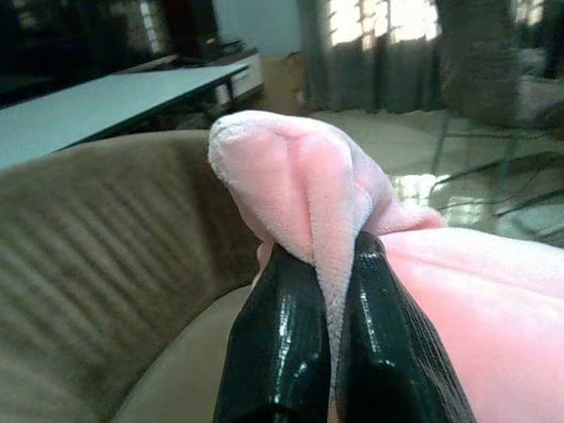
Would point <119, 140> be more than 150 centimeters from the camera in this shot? no
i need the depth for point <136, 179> about 71.2 centimeters
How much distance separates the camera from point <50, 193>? about 62.3 centimeters
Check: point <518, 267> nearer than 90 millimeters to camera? no
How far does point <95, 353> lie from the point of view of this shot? about 59.1 centimeters
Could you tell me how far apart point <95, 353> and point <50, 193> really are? about 26.4 centimeters
